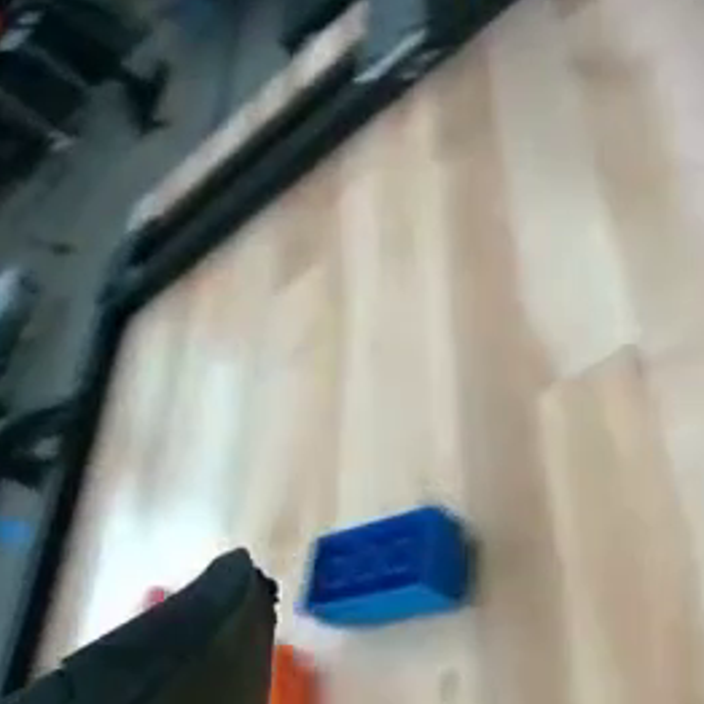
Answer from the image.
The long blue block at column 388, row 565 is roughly 0.037 metres across.
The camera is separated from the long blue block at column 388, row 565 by 0.314 metres.
